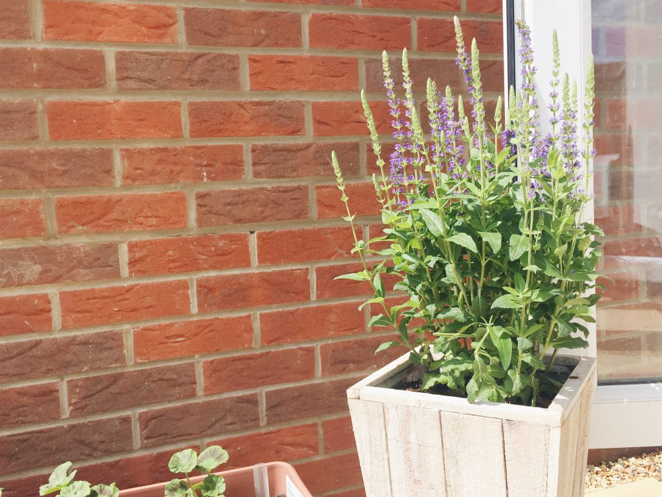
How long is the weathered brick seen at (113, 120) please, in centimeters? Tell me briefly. Around 20.2 centimeters long.
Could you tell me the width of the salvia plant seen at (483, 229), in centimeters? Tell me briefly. Best guess: 32.9 centimeters.
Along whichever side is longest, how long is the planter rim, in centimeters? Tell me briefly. It's 30.7 centimeters long.
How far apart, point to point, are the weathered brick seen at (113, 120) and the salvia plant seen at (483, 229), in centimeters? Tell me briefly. Somewhere around 59.1 centimeters.
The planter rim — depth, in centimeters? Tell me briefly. Depth: 114.7 centimeters.
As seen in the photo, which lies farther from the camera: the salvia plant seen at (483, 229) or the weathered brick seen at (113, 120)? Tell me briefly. It's the weathered brick.
